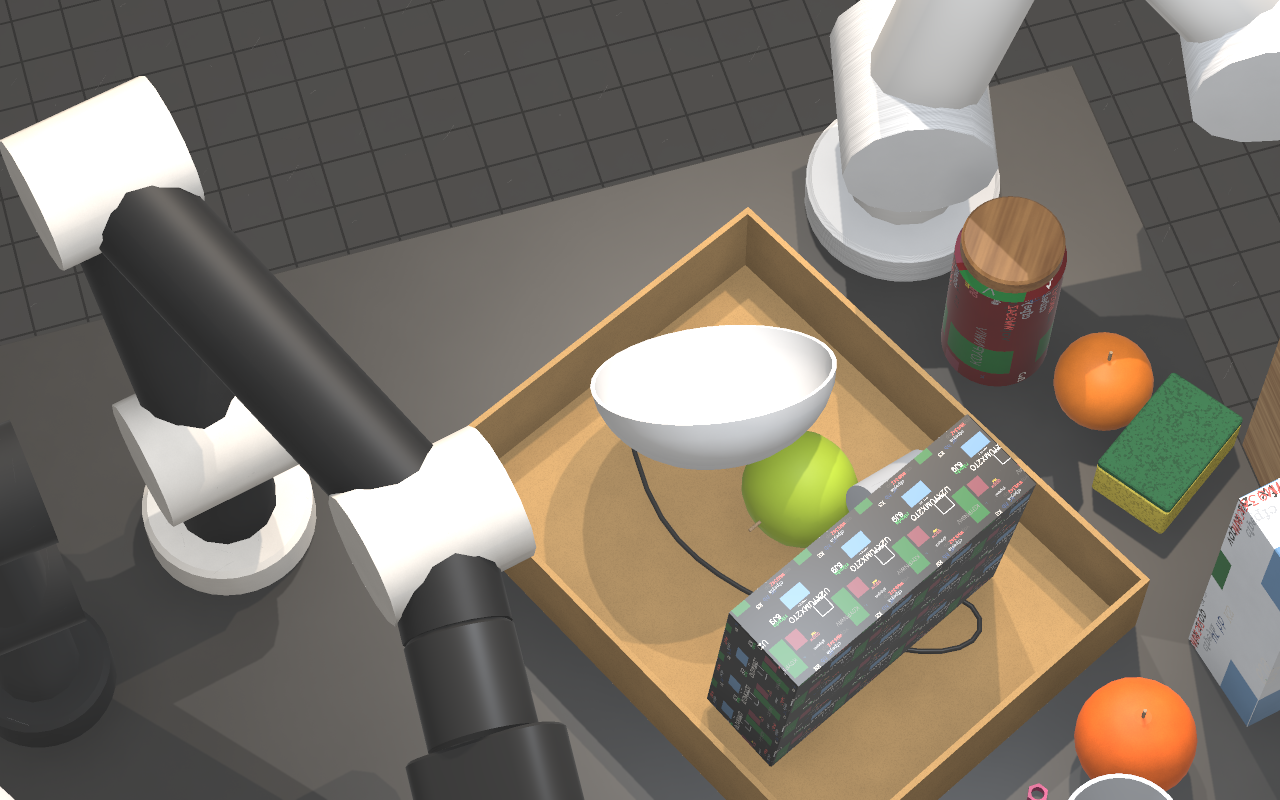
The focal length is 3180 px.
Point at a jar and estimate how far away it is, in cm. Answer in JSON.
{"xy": [1003, 291], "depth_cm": 218.8}
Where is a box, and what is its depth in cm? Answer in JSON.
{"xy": [867, 589], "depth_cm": 203.6}
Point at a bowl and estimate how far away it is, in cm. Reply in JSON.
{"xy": [715, 392], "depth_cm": 225.4}
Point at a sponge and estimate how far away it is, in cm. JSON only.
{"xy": [1166, 452], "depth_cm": 223.5}
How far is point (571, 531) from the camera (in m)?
2.25
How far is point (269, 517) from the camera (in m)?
2.22
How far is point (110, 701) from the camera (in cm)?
218.9
